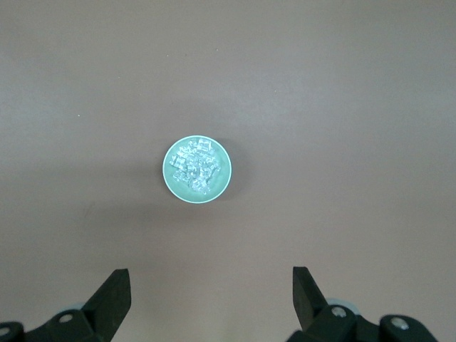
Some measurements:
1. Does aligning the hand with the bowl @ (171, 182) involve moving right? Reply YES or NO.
NO
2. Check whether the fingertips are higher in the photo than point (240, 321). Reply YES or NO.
YES
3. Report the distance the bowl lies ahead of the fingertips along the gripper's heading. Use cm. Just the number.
39.6
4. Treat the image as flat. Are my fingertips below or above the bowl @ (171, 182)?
below
